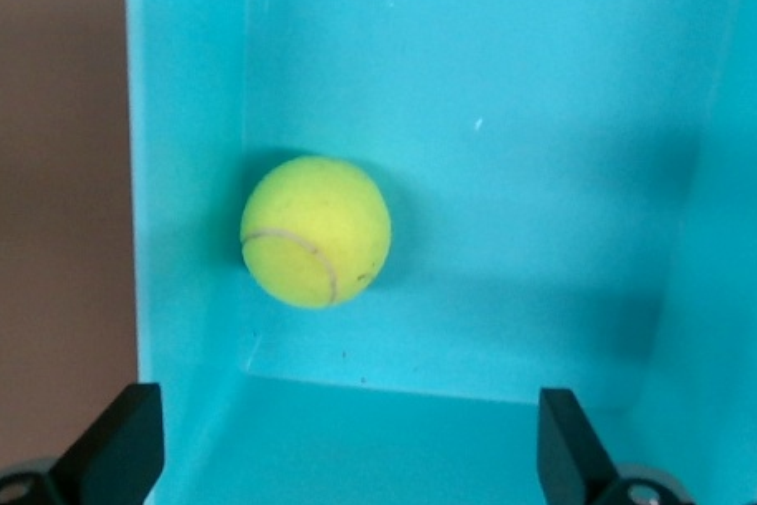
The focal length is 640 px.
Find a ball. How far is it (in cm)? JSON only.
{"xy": [315, 229], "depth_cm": 24.4}
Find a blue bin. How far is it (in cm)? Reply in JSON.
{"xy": [602, 14], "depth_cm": 25.9}
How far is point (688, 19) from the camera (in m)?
0.262
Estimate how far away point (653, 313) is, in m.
0.306
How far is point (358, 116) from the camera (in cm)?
27.7
